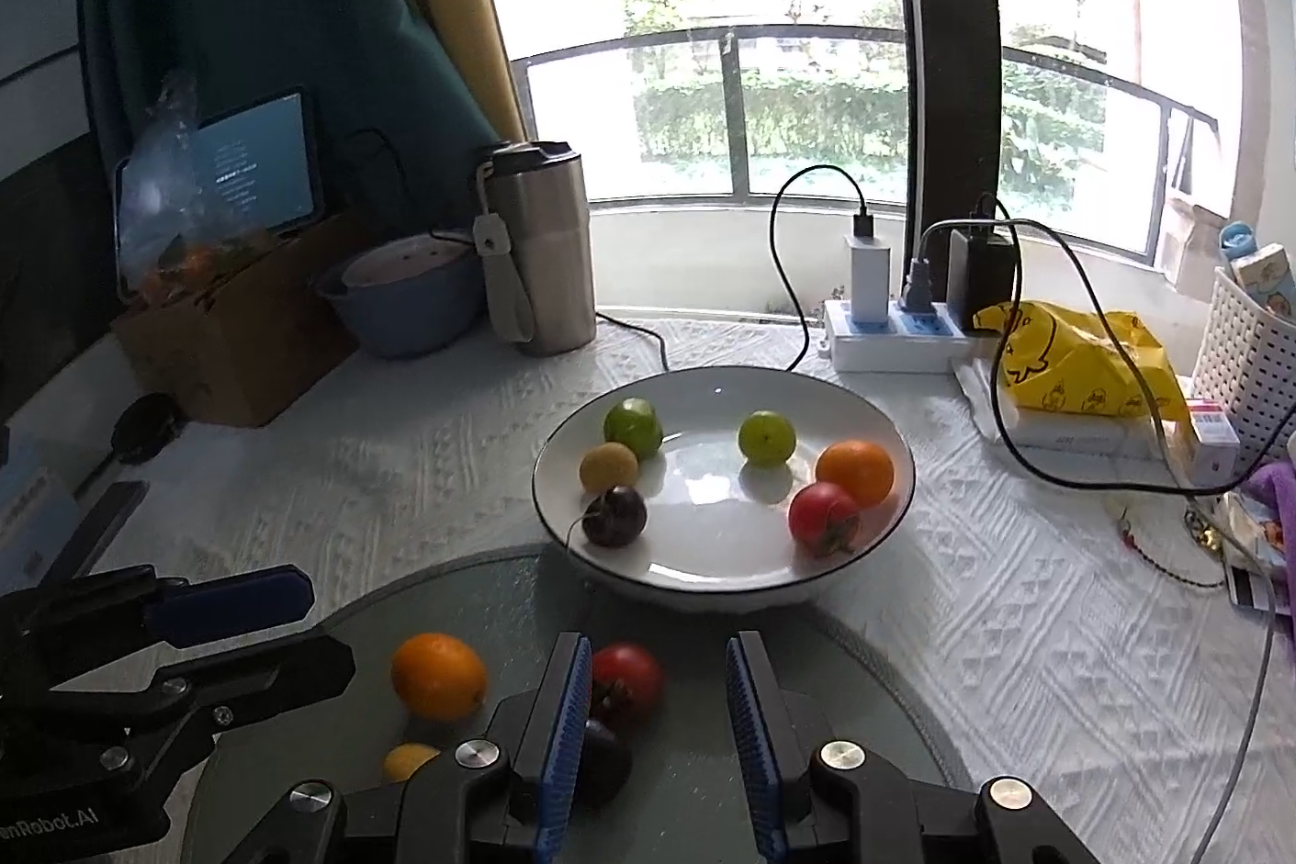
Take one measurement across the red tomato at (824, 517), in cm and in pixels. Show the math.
Physical size: about 2.9 cm
Opposite edges: (789, 528), (858, 508)
Size in pixels = sqrt((858 - 789)^2 + (528 - 508)^2) = 72 px
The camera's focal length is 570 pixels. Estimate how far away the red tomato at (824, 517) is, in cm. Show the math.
Distance from the camera = focal length * physical size / size in pixels = 570 * 2.9 / 72 = 23.0 cm
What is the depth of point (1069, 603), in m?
0.199
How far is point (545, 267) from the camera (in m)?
0.380
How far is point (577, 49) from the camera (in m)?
1.447
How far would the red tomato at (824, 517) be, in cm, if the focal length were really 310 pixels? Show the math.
Distance from the camera = focal length * physical size / size in pixels = 310 * 2.9 / 72 = 12.5 cm
